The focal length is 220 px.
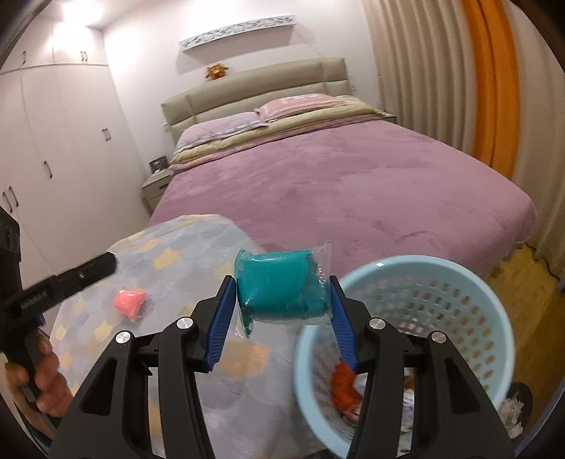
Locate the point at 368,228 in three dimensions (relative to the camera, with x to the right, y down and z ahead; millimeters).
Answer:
(234, -7, 565)

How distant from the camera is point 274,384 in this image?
0.167 m

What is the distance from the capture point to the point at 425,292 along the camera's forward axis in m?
0.264

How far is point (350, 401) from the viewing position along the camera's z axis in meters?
0.246

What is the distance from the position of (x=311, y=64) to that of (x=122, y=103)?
202.4 centimetres

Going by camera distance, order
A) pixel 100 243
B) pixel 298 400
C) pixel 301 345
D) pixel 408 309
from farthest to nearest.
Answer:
1. pixel 100 243
2. pixel 408 309
3. pixel 301 345
4. pixel 298 400

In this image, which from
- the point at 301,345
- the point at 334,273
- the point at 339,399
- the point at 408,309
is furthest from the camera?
the point at 334,273

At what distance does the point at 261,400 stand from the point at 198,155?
153.3 centimetres

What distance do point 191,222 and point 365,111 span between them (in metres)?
1.640

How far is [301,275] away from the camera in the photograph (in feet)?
0.360

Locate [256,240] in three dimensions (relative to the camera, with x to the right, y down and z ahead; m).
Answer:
(-0.078, 0.028, 0.632)

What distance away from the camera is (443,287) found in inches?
9.38

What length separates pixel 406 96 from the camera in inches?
62.08

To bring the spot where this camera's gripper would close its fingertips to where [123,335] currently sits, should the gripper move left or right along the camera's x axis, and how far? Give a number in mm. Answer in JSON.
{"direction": "left", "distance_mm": 67}

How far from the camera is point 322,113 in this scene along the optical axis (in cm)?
144.7

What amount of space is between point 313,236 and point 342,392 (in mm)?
405

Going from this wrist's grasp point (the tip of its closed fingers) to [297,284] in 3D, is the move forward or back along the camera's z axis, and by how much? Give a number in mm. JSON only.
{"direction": "back", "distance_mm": 21}

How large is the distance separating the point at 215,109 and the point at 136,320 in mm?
1976

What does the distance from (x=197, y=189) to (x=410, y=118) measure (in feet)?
6.652

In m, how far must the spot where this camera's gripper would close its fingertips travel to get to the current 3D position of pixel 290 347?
0.107

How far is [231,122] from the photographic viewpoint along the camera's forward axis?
1.450 meters

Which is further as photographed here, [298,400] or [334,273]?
[334,273]

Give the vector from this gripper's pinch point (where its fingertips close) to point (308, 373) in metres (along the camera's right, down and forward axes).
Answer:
(0.024, 0.102, 0.049)

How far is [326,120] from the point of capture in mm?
1457

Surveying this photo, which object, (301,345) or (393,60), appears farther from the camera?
(393,60)

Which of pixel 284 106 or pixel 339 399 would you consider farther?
pixel 284 106

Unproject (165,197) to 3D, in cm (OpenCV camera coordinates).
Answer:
(-67.7, -18.9, 111.2)
